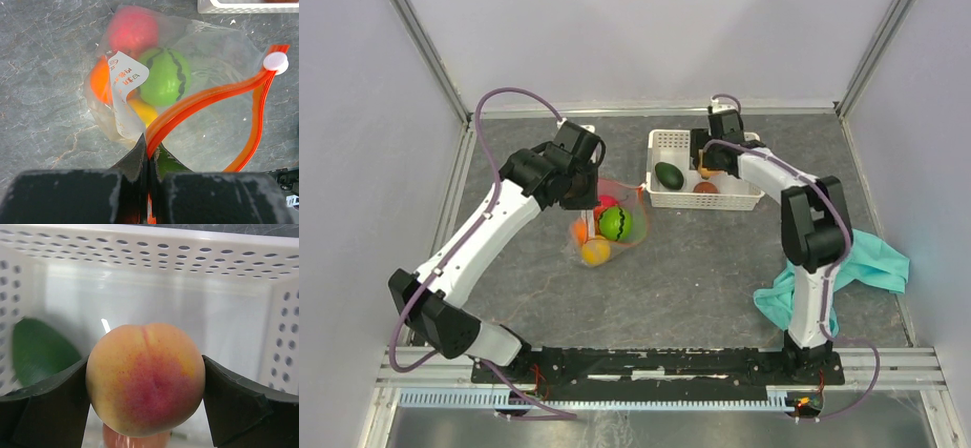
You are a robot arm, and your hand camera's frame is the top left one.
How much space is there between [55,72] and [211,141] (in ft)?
1.12

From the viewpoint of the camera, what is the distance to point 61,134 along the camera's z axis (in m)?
0.35

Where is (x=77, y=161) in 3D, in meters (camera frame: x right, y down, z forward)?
(-0.156, 0.104, 0.376)

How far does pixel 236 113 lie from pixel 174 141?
0.15m

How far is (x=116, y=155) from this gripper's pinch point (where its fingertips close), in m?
0.26

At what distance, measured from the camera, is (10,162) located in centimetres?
35.8

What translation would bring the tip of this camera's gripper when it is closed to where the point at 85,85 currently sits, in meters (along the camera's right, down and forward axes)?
(-0.121, -0.068, 0.185)

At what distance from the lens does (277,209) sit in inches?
1.14

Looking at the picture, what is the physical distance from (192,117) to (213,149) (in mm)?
95

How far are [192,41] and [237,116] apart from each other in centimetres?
18.8

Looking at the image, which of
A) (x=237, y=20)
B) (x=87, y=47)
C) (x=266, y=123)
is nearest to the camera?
(x=87, y=47)

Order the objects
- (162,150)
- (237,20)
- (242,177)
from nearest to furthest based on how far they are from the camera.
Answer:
1. (242,177)
2. (162,150)
3. (237,20)

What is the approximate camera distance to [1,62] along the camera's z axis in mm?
306

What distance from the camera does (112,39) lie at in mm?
315

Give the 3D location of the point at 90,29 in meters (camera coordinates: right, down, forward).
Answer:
(-0.105, -0.141, 0.310)

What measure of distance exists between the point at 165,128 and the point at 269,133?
0.41 meters

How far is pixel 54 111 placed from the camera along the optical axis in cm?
34.1

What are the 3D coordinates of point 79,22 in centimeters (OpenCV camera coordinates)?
(-12.2, -15.0, 30.5)

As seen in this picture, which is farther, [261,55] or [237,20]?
[261,55]

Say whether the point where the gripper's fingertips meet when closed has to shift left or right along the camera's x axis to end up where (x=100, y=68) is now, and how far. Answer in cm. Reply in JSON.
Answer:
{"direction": "left", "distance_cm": 8.7}

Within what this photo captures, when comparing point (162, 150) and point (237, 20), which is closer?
point (162, 150)

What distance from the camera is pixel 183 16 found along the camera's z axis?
0.32 m

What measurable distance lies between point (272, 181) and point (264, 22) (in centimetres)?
41.2

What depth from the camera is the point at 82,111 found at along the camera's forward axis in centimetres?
34.8

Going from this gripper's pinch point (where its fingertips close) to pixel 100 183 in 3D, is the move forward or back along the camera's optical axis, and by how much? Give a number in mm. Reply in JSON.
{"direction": "back", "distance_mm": 117}

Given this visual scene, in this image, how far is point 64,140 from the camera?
0.36m

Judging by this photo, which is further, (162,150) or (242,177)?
(162,150)
